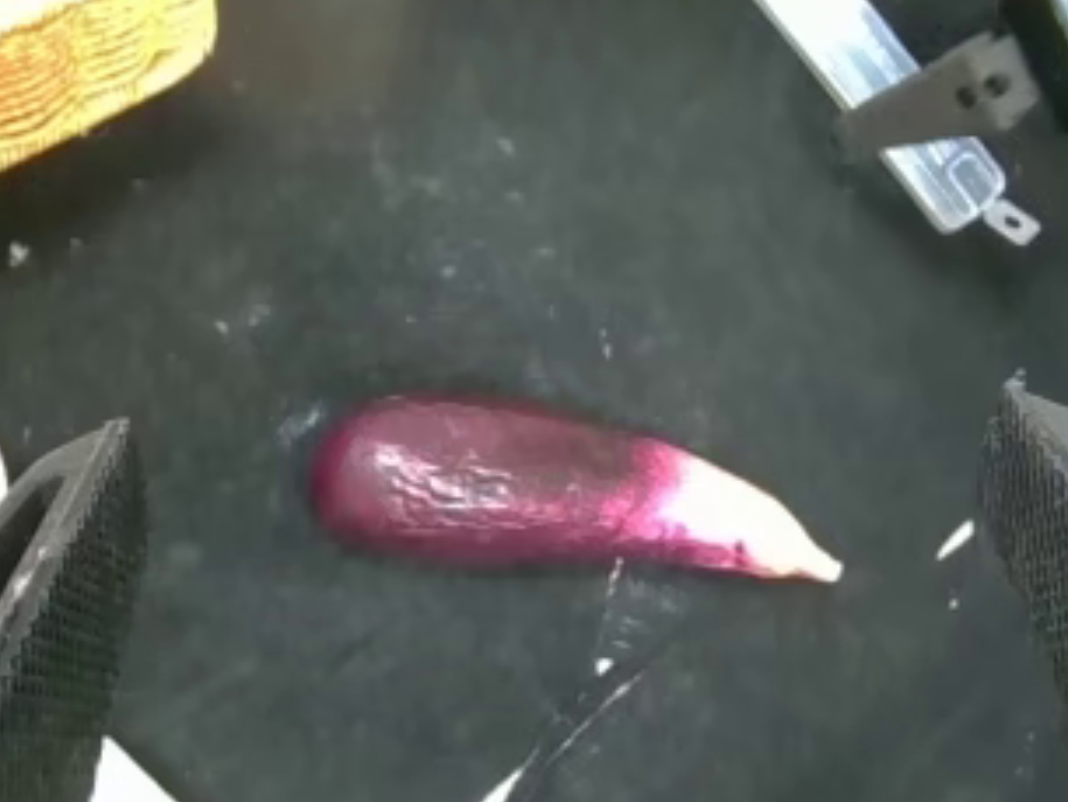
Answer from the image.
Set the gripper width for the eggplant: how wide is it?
1.5 in

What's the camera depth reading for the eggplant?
11.6 in

